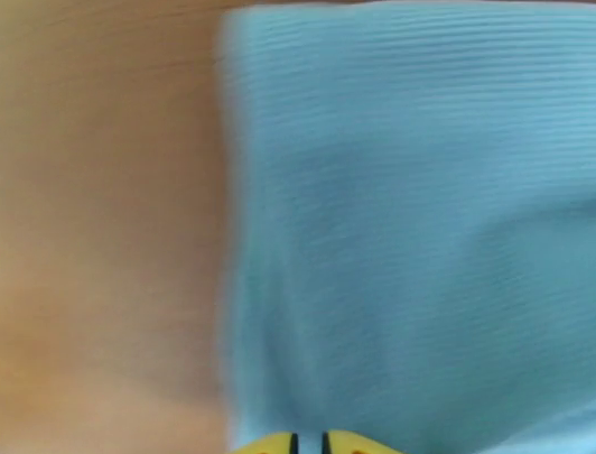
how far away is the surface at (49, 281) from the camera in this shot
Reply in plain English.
I'd say 130 mm.
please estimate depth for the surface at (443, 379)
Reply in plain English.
Estimated at 100 mm.
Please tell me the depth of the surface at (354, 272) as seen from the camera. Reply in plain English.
The camera is 103 mm from the surface at (354, 272).
